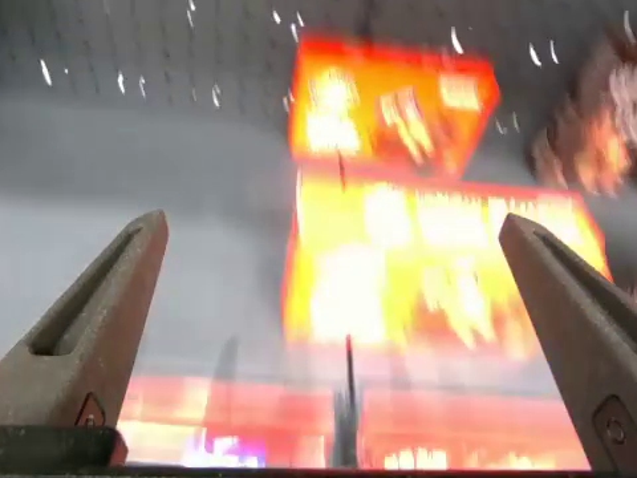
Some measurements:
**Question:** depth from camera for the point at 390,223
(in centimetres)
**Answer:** 24.0

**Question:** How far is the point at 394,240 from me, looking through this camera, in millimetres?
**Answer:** 236

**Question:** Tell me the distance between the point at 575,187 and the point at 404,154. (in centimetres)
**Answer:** 17.5

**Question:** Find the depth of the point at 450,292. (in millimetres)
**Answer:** 270

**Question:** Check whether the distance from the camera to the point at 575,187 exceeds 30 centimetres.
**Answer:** Yes

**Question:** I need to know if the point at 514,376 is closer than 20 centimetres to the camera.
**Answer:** No

